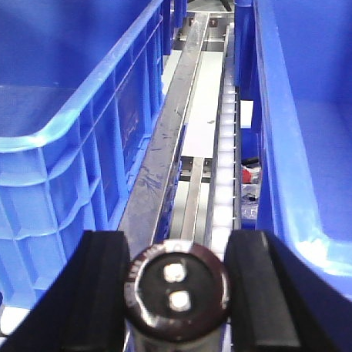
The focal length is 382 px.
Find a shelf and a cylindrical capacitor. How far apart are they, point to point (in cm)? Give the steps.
Shelf: at (162, 176), depth ≈ 44.1 cm
Cylindrical capacitor: at (177, 294), depth ≈ 9.2 cm
Gap in the image plane ≈ 1.8 cm
Depth gap = 44.1 - 9.2 = 34.9 cm
Straight-line distance = √(gap in the image plane² + depth gap²) = √(1.8² + 34.9²) = 34.9 cm
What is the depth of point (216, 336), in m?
0.09
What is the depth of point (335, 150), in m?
0.50
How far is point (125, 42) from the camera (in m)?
0.38
